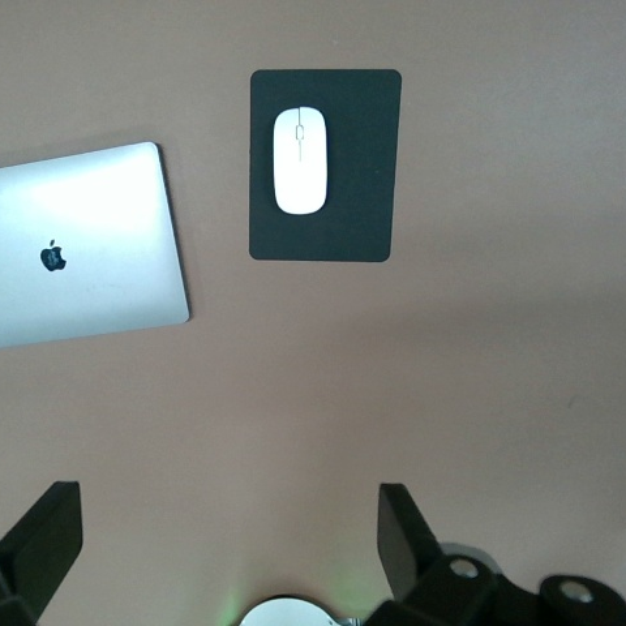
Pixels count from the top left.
Input: Would the silver laptop be right of centre in a horizontally flipped copy of this image?
Output: yes
Input: To avoid crossing, the arm entering from the image's right edge should take which object, the mouse or the silver laptop?
Output: the mouse
Input: Which of the mouse or the silver laptop would leave less free room in a box after being packed?
Output: the silver laptop
Input: If the mouse were tagged 'small' and the silver laptop tagged 'large', would the tags be wrong?
Output: no
Input: Turn the image upside down: which of the mouse or the silver laptop would now appear higher?
Output: the silver laptop
